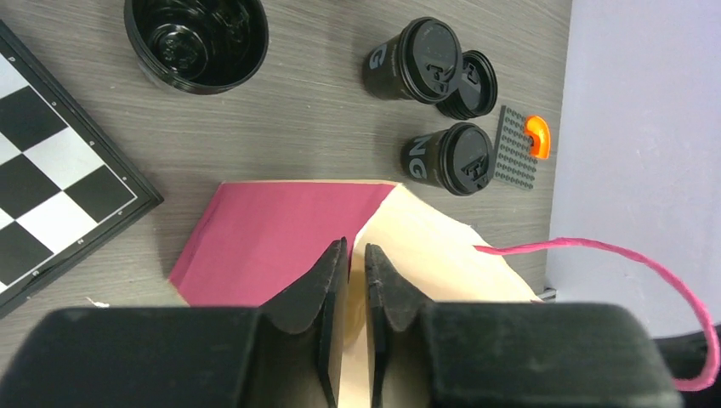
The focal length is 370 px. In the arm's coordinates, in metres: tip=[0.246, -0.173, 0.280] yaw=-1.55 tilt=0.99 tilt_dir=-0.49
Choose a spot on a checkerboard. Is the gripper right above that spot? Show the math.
Checkerboard: pixel (76, 193)
Spot straight below the gripper: (195, 211)
Error right in the image ~ -0.094 m
Error up in the image ~ 0.019 m
Image right, in the arm's axes = (cos(yaw), sin(yaw)) = (cos(-1.55), sin(-1.55)) = (0.021, -1.000)
Image up, in the arm's axes = (-sin(yaw), cos(yaw)) = (1.000, 0.021)
Move = error right * image right + error up * image up = -0.094 * (0.021, -1.000) + 0.019 * (1.000, 0.021) = (0.017, 0.094) m
Goal = tip + move = (0.246, -0.173) + (0.017, 0.094) = (0.263, -0.079) m
Length of the move = sqrt(0.017**2 + 0.094**2) = 0.096 m
Lined up (within 0.02 m)? 0.096 >= 0.02, so no
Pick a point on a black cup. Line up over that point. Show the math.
Black cup: pixel (411, 65)
Spot straight below the gripper: (195, 211)
Error right in the image ~ 0.186 m
Error up in the image ~ 0.148 m
Image right, in the arm's axes = (cos(yaw), sin(yaw)) = (cos(-1.55), sin(-1.55)) = (0.021, -1.000)
Image up, in the arm's axes = (-sin(yaw), cos(yaw)) = (1.000, 0.021)
Move = error right * image right + error up * image up = 0.186 * (0.021, -1.000) + 0.148 * (1.000, 0.021) = (0.152, -0.183) m
Goal = tip + move = (0.246, -0.173) + (0.152, -0.183) = (0.398, -0.356) m
Length of the move = sqrt(0.152**2 + (-0.183)**2) = 0.238 m
Lined up already (within 0.02 m)? 0.238 >= 0.02, so no
